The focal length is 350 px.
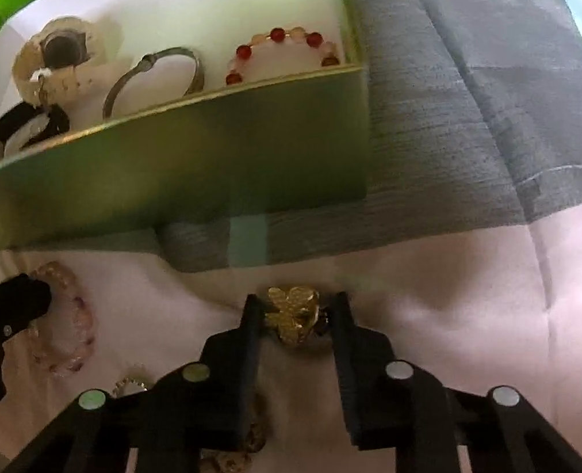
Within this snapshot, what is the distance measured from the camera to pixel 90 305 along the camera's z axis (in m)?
0.140

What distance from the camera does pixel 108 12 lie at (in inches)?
8.08

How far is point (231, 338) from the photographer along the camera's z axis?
0.318 feet

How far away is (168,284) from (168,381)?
60mm

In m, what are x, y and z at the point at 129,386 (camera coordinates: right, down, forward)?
(-0.067, 0.063, 0.127)

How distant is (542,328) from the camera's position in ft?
0.332

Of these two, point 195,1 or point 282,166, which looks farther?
point 195,1

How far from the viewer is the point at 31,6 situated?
0.188 meters

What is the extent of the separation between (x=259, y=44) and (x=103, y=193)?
0.357 ft

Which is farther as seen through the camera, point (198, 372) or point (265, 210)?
point (265, 210)

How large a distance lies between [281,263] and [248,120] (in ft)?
0.209

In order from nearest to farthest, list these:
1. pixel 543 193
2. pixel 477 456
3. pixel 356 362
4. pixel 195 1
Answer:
pixel 477 456, pixel 356 362, pixel 543 193, pixel 195 1

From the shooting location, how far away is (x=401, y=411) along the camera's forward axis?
7.0 cm

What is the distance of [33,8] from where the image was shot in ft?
0.628

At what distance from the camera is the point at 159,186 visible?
10.5 centimetres

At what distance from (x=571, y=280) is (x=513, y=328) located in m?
0.030

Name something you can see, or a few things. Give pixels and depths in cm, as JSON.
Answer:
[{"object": "small gold filigree brooch", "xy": [290, 305], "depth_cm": 11.7}]

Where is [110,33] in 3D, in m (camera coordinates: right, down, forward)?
(-0.129, -0.140, 0.195)
